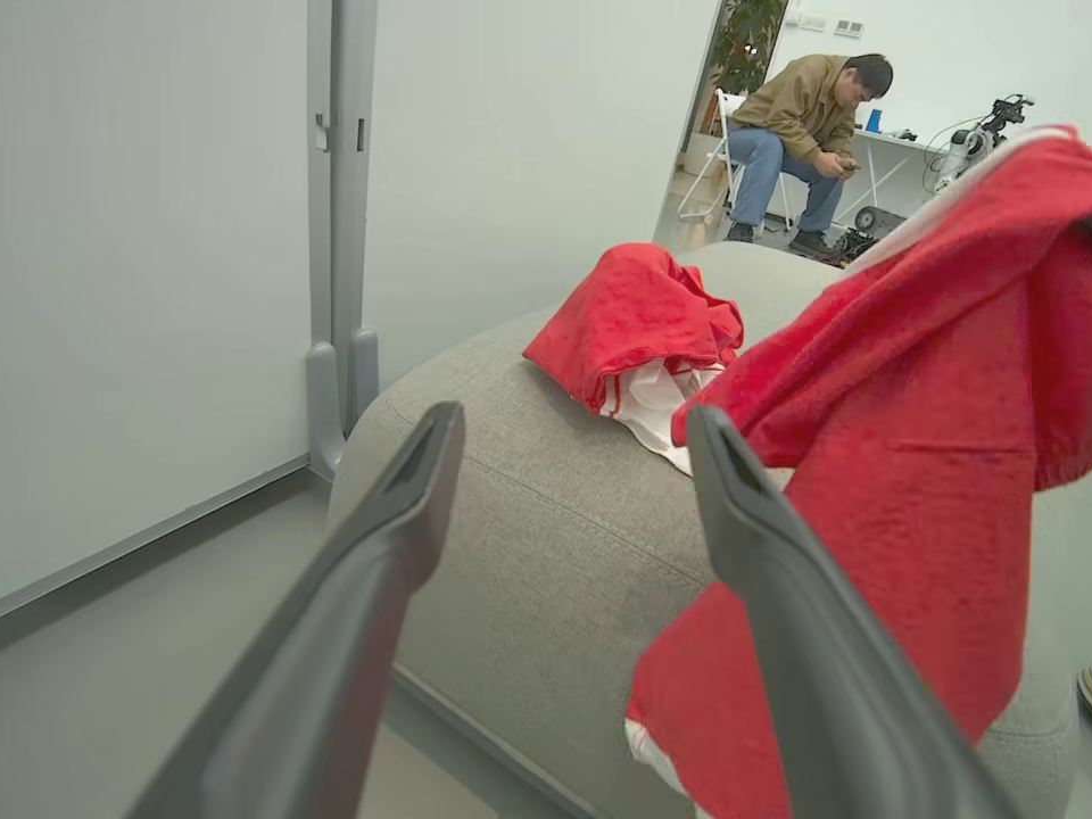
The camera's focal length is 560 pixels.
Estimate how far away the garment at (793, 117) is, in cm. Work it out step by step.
Actual size ~ 46.6 cm
Endpoints: (786, 66), (800, 161)
Apparent size = sqrt((800 - 786)**2 + (161 - 66)**2) = 96 px
Distance from the camera = focal length * actual size / apparent size = 560 * 46.6 / 96 = 271.8 cm
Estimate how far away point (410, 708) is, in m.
0.556
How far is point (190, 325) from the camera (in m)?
0.547
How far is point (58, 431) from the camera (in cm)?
47.7
